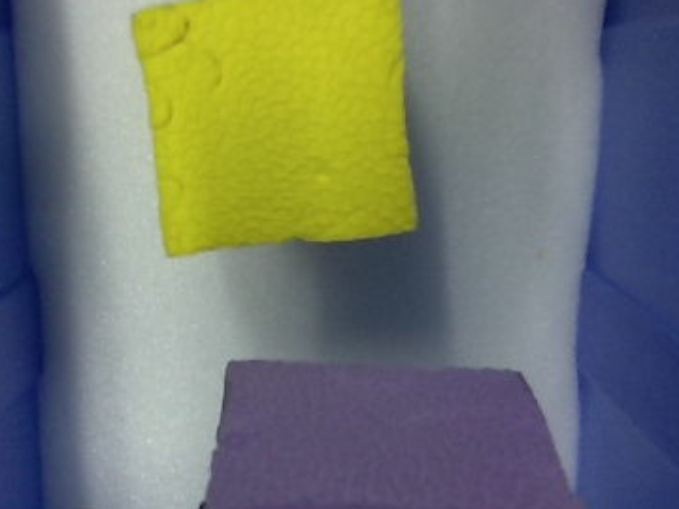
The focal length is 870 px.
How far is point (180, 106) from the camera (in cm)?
21.9
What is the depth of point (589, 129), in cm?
24.7
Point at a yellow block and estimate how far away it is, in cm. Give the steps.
Location: (276, 82)
Edges: (155, 134), (402, 97)
Size in the image = √((402 - 155)² + (134 - 97)²) = 250 px
Real size ≈ 6.3 cm
Depth = focal length · real size / size in the image = 870 · 6.3 / 250 = 21.9 cm
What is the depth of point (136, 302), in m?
0.246
